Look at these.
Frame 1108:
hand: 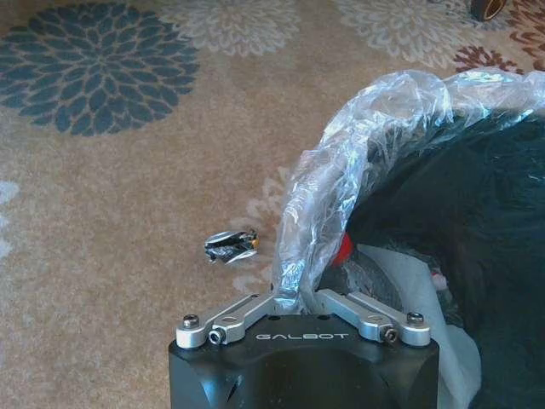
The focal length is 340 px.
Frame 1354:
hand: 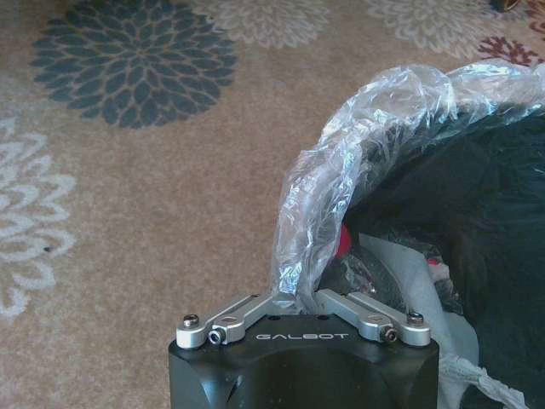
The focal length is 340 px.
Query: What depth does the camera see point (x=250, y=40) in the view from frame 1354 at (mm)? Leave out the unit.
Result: 736
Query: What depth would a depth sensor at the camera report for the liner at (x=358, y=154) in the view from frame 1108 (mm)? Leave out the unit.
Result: 166
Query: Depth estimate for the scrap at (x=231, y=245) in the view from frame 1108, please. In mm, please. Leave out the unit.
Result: 476
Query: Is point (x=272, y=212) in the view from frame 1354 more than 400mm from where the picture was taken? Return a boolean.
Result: True
